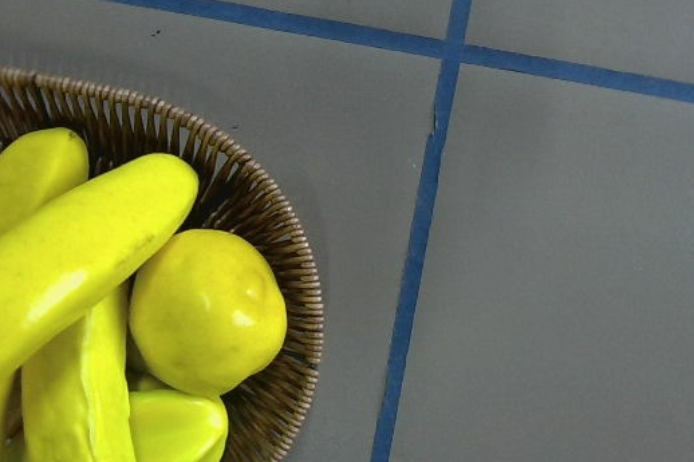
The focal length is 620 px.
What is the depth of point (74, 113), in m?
0.302
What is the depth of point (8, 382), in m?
0.252
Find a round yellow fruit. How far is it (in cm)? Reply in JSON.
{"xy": [209, 319], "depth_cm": 26.3}
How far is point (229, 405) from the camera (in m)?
0.332
